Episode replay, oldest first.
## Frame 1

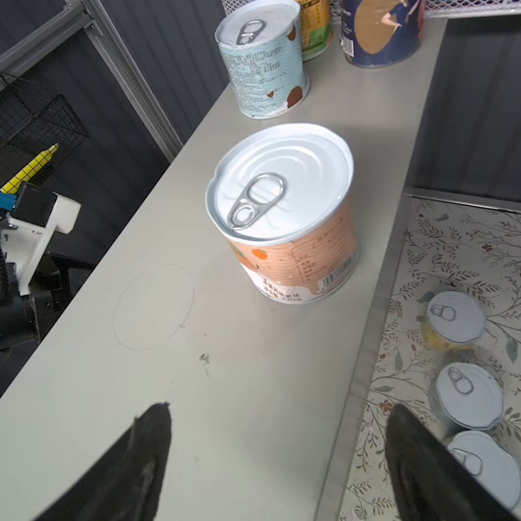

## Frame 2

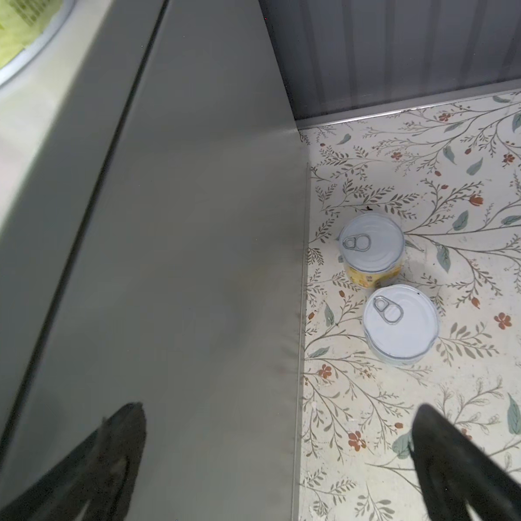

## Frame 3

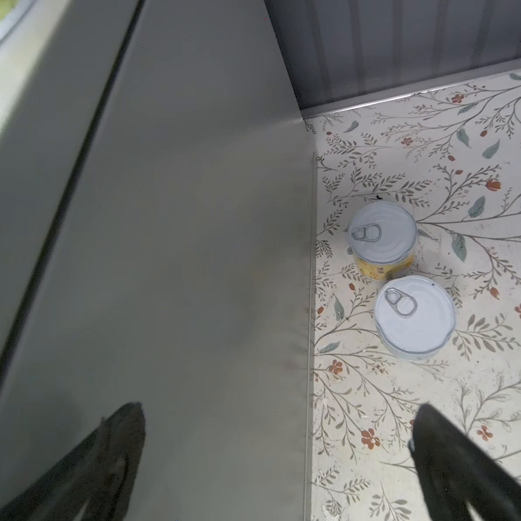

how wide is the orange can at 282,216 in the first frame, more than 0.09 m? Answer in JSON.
{"answer": false}
